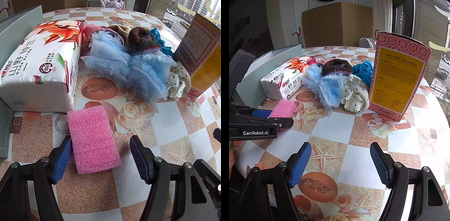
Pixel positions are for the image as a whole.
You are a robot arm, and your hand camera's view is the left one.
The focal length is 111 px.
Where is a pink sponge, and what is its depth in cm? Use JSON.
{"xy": [93, 139], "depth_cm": 10.5}
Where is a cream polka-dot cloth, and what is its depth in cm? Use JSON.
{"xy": [180, 81], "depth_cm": 13.8}
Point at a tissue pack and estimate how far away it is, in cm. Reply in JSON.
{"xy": [37, 67], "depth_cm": 8.5}
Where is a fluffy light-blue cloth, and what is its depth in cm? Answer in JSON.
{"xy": [131, 65], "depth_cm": 13.4}
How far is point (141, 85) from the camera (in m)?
0.14
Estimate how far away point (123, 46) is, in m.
0.14
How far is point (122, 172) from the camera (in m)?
0.11
